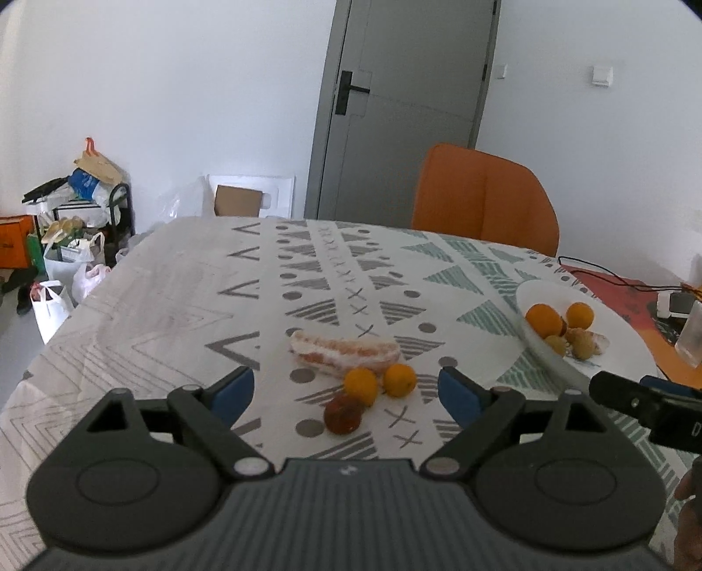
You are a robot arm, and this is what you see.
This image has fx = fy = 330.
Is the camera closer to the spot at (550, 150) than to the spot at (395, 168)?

Yes

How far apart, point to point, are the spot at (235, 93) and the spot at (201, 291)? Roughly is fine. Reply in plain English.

Going straight from the spot at (235, 93) to the spot at (201, 291) covers 1.5m.

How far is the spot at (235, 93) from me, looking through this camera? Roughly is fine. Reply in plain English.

The spot at (235, 93) is at a depth of 1.3m.

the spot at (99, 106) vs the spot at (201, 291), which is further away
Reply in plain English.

Of the pair the spot at (99, 106) and the spot at (201, 291), the one farther out is the spot at (99, 106).

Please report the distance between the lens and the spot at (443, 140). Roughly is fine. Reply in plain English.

The distance between the lens and the spot at (443, 140) is 1.6m.

